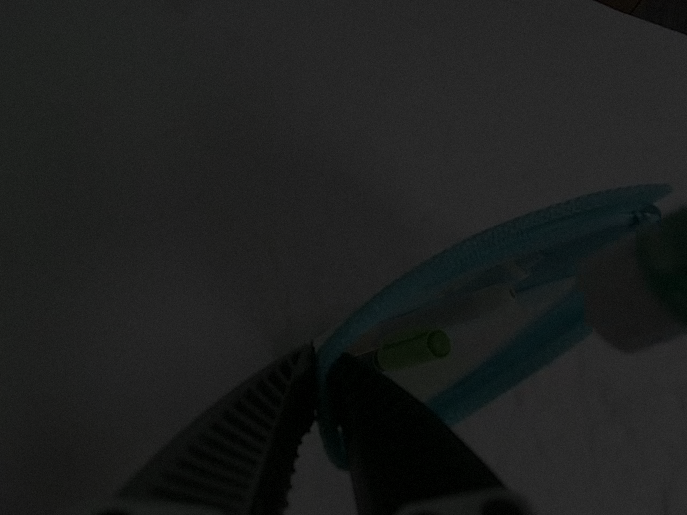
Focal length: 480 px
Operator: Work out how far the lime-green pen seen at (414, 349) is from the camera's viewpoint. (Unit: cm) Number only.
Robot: 19.6
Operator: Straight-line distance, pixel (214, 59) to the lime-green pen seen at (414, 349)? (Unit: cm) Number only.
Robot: 27.6
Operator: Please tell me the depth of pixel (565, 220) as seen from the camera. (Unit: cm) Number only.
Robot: 13.7
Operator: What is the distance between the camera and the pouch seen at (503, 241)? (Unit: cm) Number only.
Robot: 13.4
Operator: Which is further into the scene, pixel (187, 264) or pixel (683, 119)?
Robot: pixel (683, 119)
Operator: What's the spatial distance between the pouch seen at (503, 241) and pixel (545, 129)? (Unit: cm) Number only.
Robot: 27.0
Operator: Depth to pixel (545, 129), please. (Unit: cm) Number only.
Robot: 36.4
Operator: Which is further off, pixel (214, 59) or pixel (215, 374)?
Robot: pixel (214, 59)
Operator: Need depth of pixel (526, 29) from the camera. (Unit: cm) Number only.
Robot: 38.4
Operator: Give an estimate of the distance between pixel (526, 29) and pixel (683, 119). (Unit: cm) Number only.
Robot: 13.9
